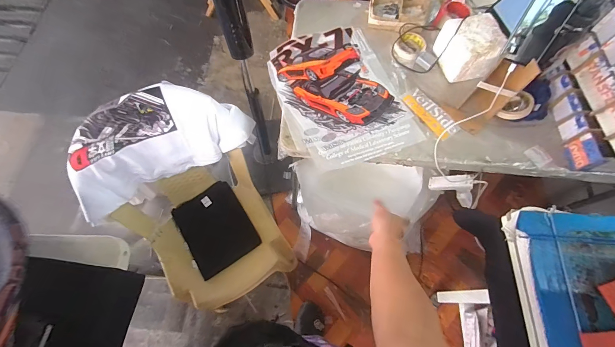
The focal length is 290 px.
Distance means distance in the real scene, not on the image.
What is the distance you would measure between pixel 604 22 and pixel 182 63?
2090mm

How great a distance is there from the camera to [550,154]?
0.795 metres

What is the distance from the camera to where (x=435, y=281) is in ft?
4.596

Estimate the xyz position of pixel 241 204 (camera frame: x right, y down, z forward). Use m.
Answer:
(-0.237, 0.112, 1.048)

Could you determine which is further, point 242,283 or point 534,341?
point 242,283

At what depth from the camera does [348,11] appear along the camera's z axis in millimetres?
1006

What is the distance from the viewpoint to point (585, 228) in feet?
1.718

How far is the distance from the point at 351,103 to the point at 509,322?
620 mm

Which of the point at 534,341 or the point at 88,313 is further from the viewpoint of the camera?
the point at 88,313

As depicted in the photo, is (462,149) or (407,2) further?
(407,2)

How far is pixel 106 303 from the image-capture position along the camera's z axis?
2.188 feet

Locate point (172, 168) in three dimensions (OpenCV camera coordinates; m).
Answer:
(-0.428, -0.016, 0.916)

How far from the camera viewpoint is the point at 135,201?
1037mm

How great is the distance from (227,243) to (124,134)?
1.533 feet

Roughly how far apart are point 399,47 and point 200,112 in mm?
649

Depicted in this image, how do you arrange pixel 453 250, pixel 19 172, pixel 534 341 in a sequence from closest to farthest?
pixel 534 341, pixel 453 250, pixel 19 172

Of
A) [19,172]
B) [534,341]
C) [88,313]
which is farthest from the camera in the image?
[19,172]

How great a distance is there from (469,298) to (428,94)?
0.796 meters

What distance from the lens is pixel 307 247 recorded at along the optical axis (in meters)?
1.440

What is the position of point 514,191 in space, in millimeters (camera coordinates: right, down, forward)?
(1148, 98, 1626)

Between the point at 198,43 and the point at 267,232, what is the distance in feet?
5.492

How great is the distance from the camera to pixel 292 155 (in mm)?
799

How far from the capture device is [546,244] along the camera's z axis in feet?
1.672
